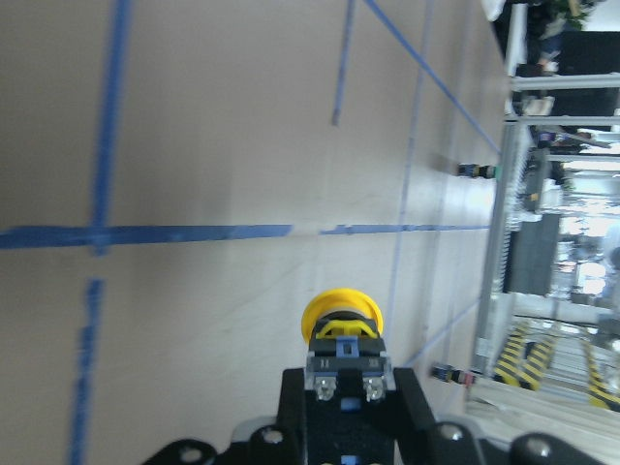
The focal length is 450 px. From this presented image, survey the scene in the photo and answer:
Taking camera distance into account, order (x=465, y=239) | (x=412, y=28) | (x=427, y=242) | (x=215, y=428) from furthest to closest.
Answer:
(x=465, y=239) > (x=427, y=242) > (x=412, y=28) > (x=215, y=428)

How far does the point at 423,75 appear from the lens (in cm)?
67.9

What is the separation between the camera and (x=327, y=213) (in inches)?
17.90

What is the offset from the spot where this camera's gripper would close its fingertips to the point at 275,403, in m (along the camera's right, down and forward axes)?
(-0.046, 0.097, 0.250)

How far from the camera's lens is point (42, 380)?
0.701 feet

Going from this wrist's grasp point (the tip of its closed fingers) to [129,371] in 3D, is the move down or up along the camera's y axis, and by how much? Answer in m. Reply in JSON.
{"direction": "down", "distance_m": 0.022}

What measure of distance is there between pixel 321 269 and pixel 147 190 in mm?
235

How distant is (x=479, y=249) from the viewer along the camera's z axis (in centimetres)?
136.2

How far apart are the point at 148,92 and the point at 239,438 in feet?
0.648

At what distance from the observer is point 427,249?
82.2cm

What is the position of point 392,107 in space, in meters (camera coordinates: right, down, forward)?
(0.103, -0.163, 0.576)

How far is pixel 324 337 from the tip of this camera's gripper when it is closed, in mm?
24

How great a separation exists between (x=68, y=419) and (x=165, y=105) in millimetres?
176

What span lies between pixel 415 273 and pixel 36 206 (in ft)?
2.122

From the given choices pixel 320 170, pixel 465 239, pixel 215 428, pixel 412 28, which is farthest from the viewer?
pixel 465 239

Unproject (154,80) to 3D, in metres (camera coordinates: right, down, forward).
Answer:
(-0.088, -0.085, 0.249)

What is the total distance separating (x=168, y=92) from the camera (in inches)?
10.17

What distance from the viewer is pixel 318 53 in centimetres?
39.7

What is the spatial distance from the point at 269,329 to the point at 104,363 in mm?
162

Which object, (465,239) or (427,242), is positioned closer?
(427,242)

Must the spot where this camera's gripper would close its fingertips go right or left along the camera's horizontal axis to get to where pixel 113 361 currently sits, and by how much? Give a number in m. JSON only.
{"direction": "left", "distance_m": 0.123}

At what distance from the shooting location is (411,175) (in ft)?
2.244

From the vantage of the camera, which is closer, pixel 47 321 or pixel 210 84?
pixel 47 321

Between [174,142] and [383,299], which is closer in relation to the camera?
[174,142]

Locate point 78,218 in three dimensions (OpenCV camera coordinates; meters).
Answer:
(-0.114, -0.008, 0.220)

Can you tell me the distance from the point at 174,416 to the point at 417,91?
546mm

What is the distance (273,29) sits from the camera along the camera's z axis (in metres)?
0.337
